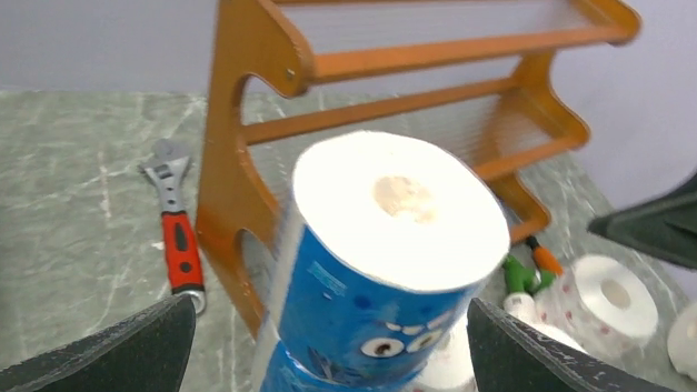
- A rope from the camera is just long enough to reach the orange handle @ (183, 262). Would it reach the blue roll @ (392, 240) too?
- Yes
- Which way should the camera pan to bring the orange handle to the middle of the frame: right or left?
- Left
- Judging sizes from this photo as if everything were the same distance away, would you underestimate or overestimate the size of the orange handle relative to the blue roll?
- Underestimate
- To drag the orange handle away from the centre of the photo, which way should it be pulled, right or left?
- Left
